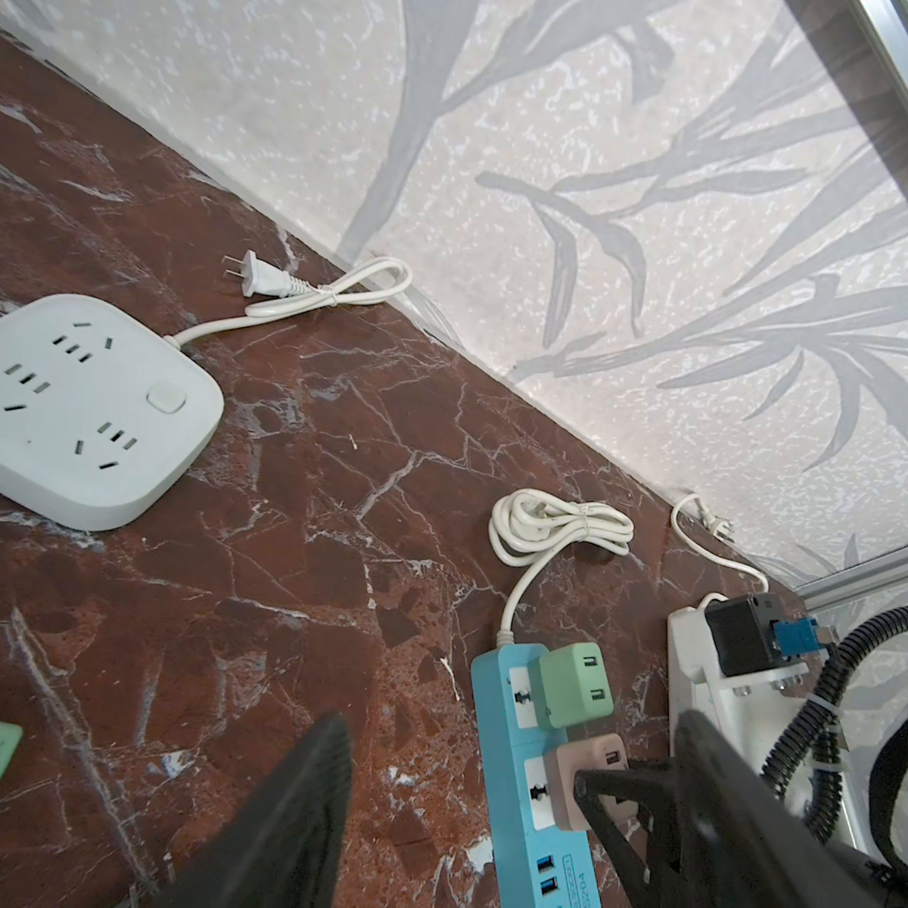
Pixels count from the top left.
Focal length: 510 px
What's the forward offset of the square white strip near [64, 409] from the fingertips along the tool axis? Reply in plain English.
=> Only counting the approach direction, the square white strip near [64, 409] is forward of the fingertip plane by 16.5 cm.
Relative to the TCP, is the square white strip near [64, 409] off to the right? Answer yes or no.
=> No
